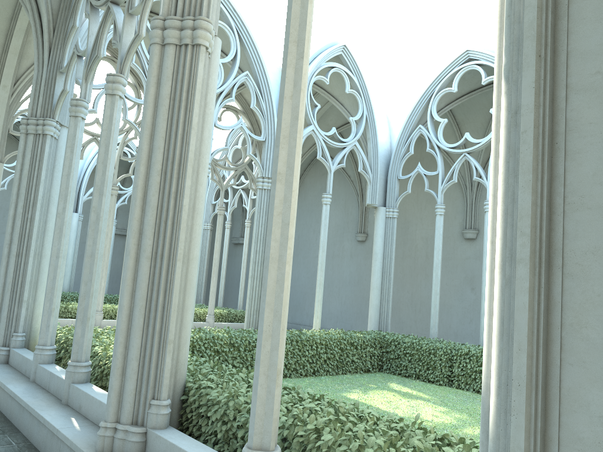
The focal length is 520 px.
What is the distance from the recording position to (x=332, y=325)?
20.5m

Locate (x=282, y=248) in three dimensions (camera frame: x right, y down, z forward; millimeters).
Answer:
(-120, 143, 3288)

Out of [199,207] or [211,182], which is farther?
[211,182]

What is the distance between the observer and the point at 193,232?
15.3 feet

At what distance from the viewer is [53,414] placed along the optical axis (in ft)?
17.0

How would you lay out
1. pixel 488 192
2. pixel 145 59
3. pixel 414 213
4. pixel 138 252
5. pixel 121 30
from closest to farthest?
pixel 138 252
pixel 121 30
pixel 145 59
pixel 488 192
pixel 414 213

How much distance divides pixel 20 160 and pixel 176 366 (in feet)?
17.3

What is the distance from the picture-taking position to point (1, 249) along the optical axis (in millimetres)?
23083

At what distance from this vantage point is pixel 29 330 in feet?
26.1

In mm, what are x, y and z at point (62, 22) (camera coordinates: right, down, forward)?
(-3753, -3207, 8208)

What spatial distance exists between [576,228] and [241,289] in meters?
16.8

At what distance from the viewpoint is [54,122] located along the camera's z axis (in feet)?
26.5

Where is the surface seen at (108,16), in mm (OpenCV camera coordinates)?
(-2519, -2726, 6799)

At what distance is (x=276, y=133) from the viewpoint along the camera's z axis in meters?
3.41

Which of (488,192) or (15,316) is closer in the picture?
(15,316)

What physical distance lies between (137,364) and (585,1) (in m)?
3.88

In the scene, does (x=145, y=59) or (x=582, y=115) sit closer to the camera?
(x=582, y=115)

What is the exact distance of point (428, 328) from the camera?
1715 centimetres

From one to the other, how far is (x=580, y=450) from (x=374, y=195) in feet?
38.5

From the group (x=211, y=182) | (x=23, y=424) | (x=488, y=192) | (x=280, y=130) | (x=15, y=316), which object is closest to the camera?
(x=280, y=130)

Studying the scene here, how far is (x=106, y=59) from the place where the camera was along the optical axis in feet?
44.9

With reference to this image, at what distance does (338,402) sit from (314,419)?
0.74 metres

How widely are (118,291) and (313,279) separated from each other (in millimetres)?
10934
